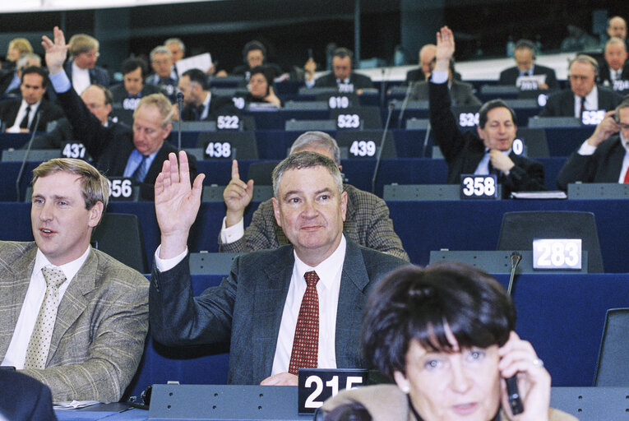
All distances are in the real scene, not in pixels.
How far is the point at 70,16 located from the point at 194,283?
14.4 meters

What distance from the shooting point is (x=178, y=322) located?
8.15 feet

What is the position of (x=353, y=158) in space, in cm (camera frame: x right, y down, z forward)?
(27, -37, 636)

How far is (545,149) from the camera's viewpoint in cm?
671

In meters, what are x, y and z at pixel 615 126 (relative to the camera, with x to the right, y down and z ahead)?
(1.75, -0.49, 5.26)

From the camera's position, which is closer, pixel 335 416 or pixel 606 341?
pixel 335 416

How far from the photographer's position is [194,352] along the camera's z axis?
2.97m

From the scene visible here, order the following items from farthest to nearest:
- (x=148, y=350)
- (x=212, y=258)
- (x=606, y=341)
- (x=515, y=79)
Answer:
(x=515, y=79)
(x=212, y=258)
(x=148, y=350)
(x=606, y=341)

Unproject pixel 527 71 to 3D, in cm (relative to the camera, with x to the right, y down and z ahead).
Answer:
(264, -173, 1123)

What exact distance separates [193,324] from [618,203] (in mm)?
2641

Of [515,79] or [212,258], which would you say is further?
[515,79]

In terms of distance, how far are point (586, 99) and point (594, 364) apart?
556cm

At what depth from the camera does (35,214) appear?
281cm

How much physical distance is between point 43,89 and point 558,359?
6744mm

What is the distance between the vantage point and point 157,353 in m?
2.93

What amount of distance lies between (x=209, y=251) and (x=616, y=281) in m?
2.38

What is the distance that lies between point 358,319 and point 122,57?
49.9ft

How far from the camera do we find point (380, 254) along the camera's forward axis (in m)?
2.72

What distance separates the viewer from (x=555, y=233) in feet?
12.7

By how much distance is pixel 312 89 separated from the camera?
441 inches

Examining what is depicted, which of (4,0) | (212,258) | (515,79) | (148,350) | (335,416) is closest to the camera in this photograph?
(335,416)

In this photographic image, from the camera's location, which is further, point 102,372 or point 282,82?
point 282,82

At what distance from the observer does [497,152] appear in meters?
5.10
